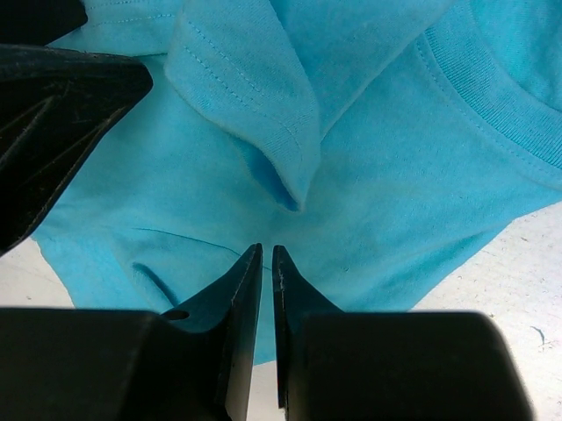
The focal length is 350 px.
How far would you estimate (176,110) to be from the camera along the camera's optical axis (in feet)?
0.506

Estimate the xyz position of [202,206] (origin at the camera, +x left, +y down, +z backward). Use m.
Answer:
(0.040, -0.005, -0.173)

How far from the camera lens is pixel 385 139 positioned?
0.143m

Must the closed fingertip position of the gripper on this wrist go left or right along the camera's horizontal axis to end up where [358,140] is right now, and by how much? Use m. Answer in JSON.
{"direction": "right", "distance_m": 0.039}

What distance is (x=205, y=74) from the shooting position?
0.341 ft

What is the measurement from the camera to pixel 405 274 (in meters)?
0.167

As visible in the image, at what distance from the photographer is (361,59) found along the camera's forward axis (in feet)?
0.406

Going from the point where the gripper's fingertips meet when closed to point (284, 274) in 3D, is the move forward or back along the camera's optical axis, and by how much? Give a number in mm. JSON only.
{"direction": "back", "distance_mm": 40}

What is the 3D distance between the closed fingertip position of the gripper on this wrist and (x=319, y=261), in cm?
3.6

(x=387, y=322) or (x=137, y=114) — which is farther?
(x=137, y=114)

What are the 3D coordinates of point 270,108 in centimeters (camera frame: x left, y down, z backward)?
(0.3, -3.3, -10.5)

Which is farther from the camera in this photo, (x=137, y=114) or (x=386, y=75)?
(x=137, y=114)

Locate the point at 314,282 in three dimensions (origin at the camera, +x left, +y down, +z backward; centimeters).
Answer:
(-1.0, 2.0, -10.1)

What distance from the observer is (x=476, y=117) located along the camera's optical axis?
0.132 m

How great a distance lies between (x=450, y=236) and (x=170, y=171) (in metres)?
0.133

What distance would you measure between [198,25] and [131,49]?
59mm

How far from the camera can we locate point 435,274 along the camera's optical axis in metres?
0.162

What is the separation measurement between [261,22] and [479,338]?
102 mm

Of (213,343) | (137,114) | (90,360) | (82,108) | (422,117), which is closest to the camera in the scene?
(90,360)

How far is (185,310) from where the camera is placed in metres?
0.079

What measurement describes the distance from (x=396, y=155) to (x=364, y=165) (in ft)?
0.044

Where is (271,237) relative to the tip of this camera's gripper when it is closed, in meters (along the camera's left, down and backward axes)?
(-0.002, -0.006, -0.023)

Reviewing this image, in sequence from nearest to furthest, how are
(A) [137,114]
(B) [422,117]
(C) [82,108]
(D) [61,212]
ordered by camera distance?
1. (C) [82,108]
2. (B) [422,117]
3. (A) [137,114]
4. (D) [61,212]

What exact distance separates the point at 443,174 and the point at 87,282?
20.8 centimetres

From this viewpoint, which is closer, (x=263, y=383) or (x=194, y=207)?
(x=194, y=207)

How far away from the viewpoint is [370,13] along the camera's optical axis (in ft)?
0.384
